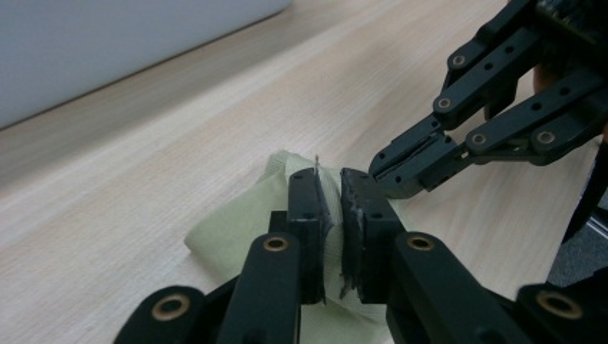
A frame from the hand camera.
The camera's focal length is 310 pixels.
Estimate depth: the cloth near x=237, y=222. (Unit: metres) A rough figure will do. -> It's roughly 0.10 metres from the lens.
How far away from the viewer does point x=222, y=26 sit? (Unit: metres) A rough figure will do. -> 0.19 metres from the camera.
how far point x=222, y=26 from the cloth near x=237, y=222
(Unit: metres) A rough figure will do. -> I get 0.14 metres.
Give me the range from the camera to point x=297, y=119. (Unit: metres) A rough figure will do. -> Depth: 0.19 metres.
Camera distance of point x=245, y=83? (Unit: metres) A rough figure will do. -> 0.19 metres, roughly.
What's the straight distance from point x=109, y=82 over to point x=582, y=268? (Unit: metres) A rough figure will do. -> About 1.42 metres apart.
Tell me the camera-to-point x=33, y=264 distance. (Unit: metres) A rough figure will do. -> 0.12 metres, roughly.
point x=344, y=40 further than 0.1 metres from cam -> Yep.
